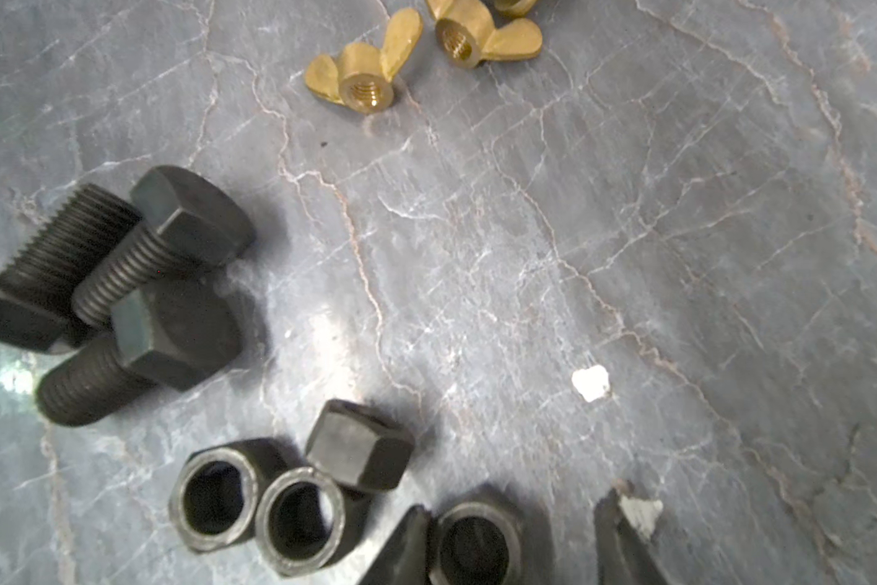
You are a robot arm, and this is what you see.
Which lateral side of the fingertips, as seen in the photo, is the silver nut at 309,527 on?
left
To line up with the black nut at 359,450, should the gripper slide right or left?
left
